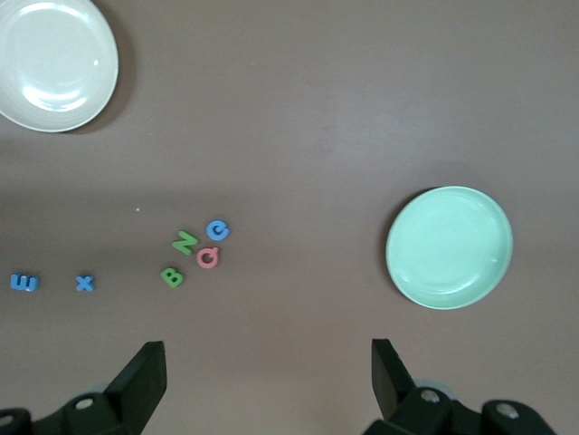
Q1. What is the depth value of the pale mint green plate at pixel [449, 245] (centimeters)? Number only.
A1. 56.6

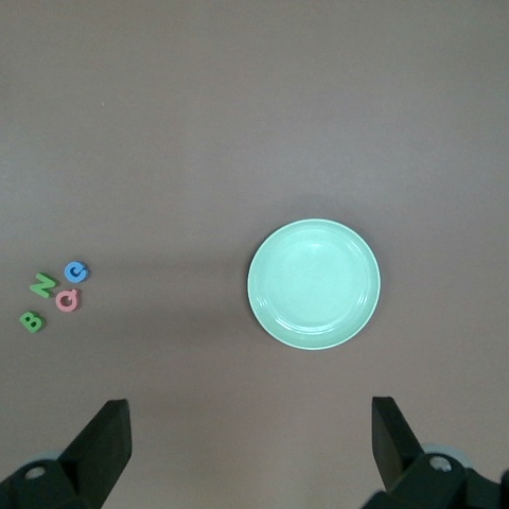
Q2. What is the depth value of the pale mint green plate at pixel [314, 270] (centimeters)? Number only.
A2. 63.3

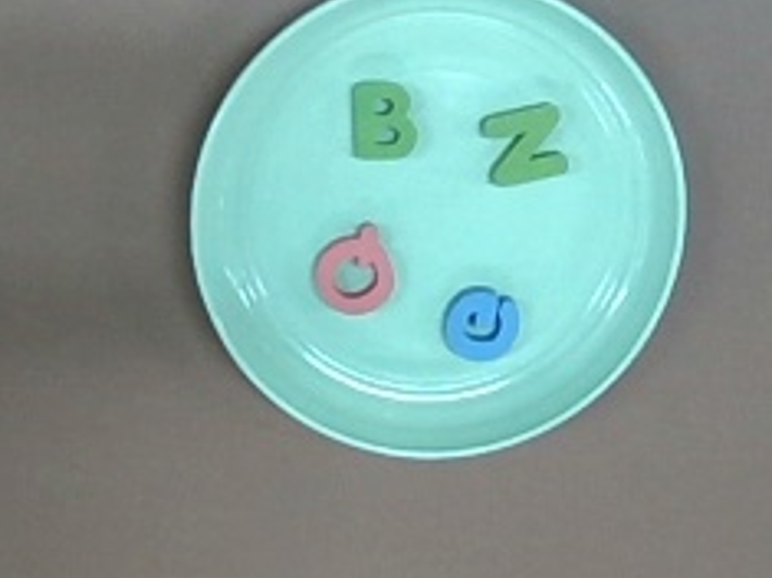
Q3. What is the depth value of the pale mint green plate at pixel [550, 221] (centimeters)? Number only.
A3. 53.2

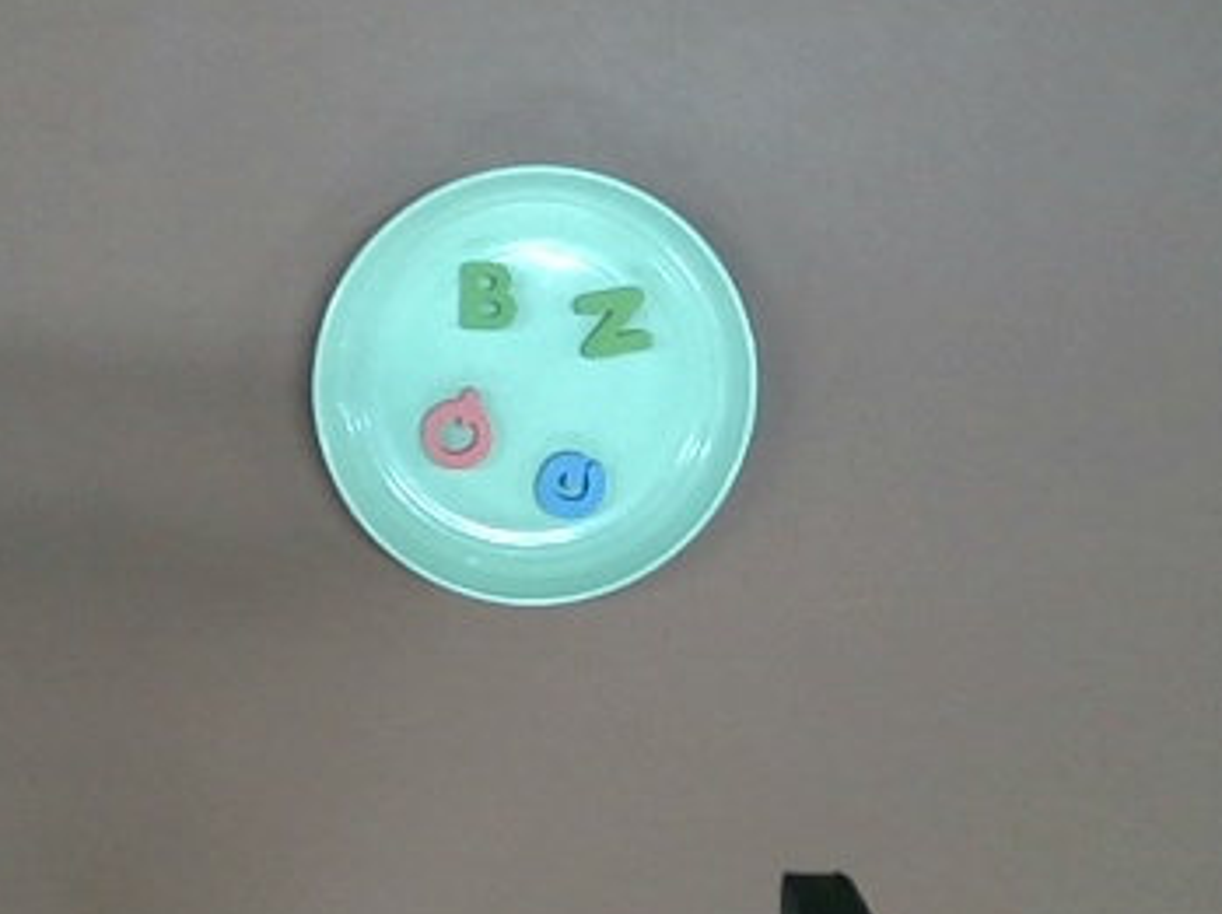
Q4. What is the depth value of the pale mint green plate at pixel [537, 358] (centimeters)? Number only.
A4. 62.5

